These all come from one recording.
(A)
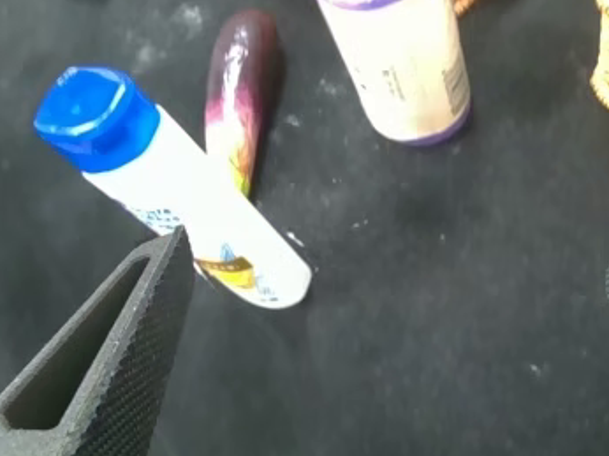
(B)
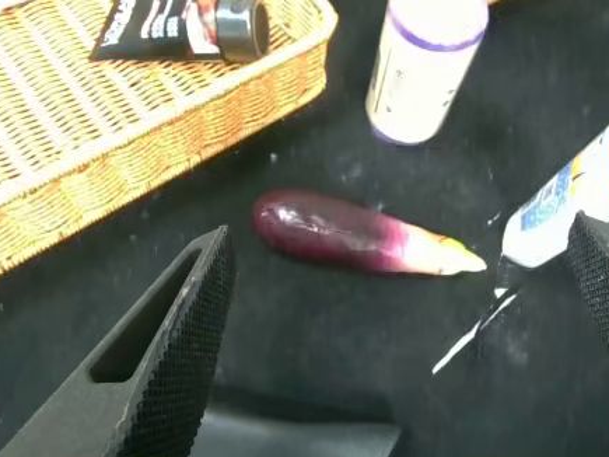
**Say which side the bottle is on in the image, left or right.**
right

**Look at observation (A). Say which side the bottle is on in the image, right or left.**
left

